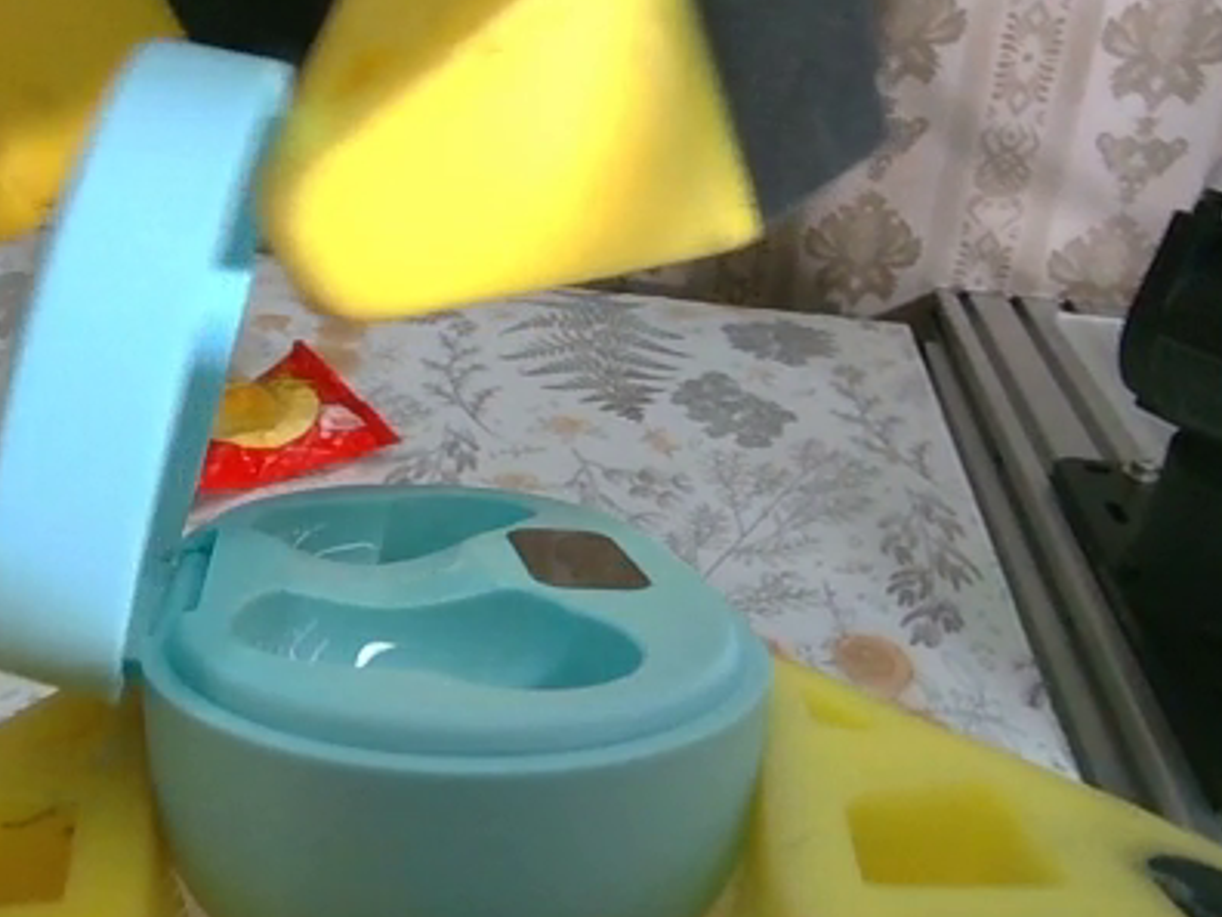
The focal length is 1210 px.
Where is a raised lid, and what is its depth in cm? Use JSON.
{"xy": [131, 402], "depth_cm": 6.5}
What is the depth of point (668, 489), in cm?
51.2
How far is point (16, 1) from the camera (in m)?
0.154
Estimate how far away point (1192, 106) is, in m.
0.661
